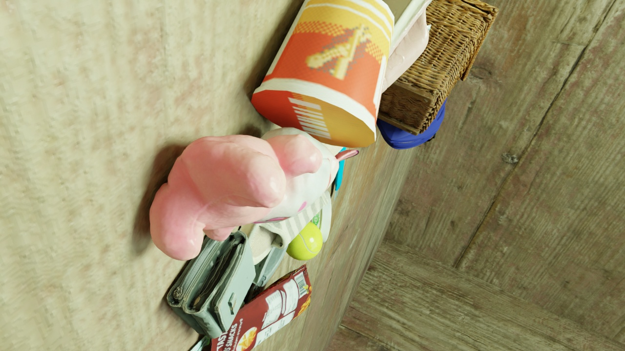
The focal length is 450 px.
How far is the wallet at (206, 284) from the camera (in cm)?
49.5
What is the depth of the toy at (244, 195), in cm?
41.1
